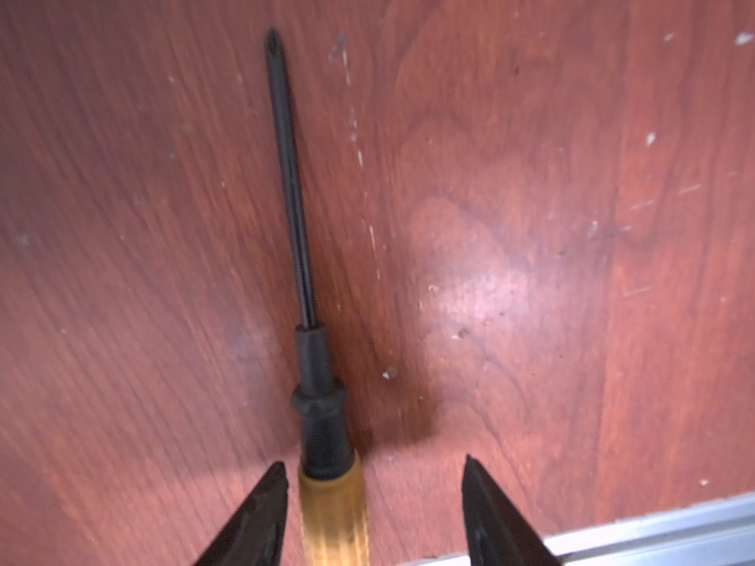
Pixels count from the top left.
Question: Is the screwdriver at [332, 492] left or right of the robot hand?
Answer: left

